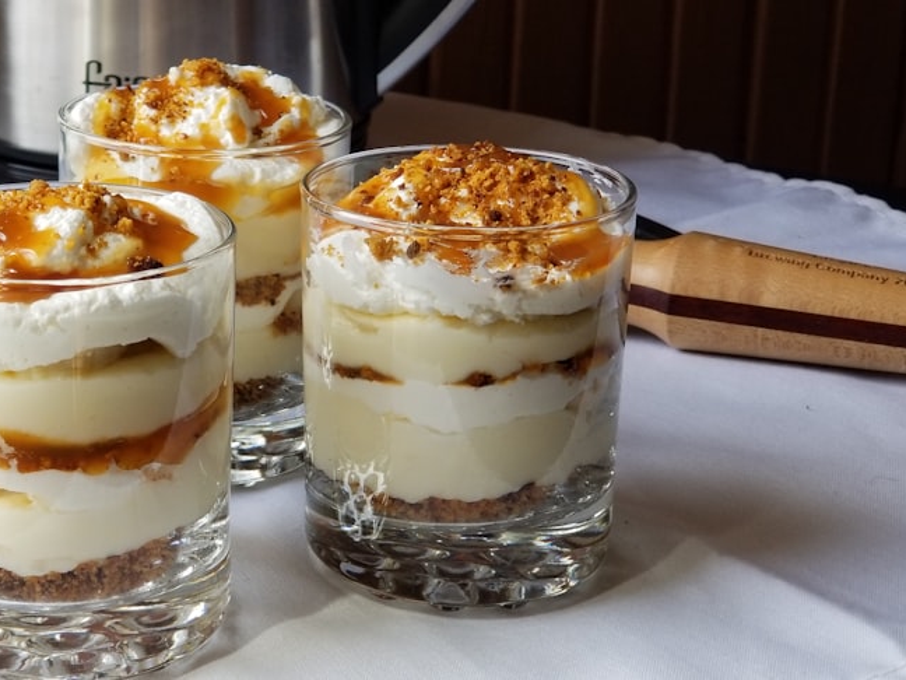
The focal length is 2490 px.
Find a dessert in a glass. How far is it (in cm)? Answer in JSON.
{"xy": [464, 370], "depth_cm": 54.0}
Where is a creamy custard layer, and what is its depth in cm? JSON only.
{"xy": [46, 508], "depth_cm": 51.5}
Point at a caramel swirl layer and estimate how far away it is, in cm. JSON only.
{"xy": [72, 454], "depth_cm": 51.2}
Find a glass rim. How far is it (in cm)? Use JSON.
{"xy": [46, 281], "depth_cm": 49.9}
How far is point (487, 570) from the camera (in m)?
0.556
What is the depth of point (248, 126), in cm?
61.8
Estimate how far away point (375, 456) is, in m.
0.556
